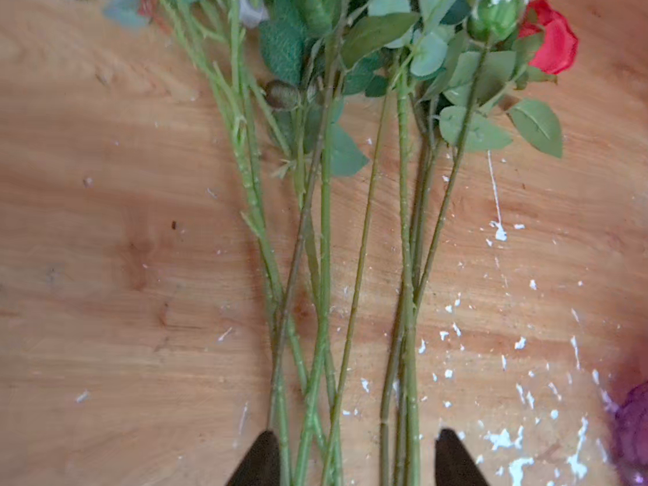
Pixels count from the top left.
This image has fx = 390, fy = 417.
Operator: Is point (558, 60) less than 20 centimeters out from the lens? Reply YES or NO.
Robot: NO.
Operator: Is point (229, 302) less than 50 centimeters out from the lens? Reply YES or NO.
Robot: YES.
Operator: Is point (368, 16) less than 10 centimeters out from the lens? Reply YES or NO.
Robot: NO.
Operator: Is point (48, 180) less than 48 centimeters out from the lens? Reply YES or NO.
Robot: YES.
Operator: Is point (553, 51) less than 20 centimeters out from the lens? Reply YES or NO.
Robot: NO.
